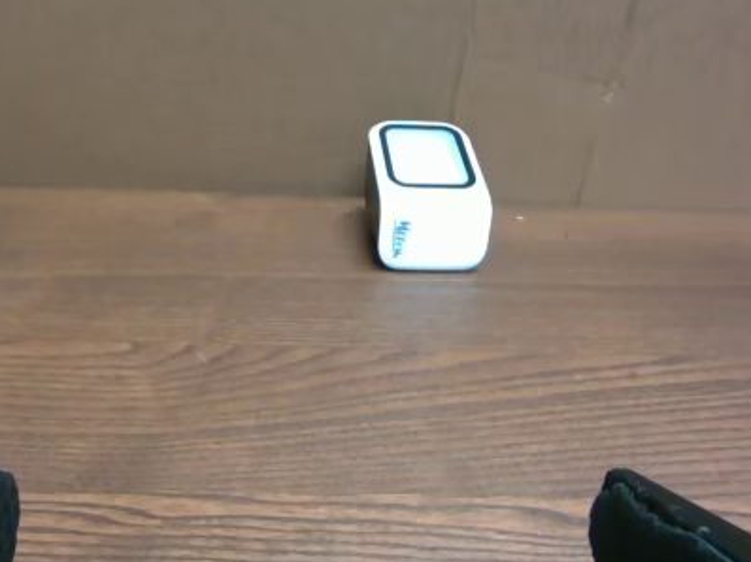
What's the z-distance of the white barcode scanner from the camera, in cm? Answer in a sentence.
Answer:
The white barcode scanner sits about 47.3 cm away.
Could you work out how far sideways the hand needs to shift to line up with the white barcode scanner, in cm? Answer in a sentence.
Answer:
It comes to 9.9 cm right.
